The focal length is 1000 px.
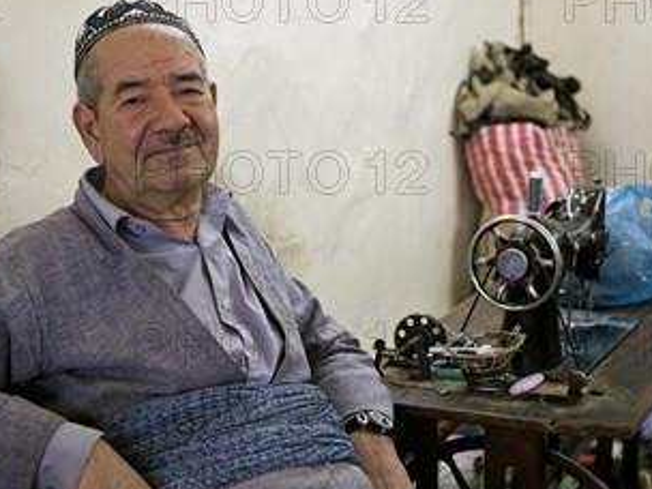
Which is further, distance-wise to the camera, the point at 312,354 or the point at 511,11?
the point at 511,11

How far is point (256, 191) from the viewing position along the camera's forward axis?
116 inches

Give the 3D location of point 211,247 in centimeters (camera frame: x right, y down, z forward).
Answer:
(-23, 1, 201)

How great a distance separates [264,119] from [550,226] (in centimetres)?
98

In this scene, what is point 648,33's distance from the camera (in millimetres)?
4863

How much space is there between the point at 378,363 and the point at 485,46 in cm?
264

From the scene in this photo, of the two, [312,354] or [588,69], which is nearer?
[312,354]

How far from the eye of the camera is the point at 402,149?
391cm

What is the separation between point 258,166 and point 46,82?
0.89 metres

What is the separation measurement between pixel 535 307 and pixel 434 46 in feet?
7.09

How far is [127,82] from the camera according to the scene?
1.86m

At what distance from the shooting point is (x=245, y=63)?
2.87m

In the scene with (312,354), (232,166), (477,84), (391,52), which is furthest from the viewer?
(477,84)

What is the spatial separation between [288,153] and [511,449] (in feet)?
4.36

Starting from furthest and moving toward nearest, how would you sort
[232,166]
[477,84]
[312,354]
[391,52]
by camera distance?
[477,84], [391,52], [232,166], [312,354]

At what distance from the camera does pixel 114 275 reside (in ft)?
5.82

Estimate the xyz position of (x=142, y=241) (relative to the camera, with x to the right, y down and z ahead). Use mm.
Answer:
(-351, -6, 1920)

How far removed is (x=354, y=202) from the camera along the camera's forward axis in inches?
139

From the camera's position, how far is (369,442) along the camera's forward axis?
6.59 ft

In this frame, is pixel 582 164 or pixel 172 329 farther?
pixel 582 164

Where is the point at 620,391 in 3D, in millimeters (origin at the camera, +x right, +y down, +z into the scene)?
(640, 318, 2154)

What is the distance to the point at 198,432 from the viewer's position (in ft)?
5.53

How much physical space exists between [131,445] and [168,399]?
95 millimetres
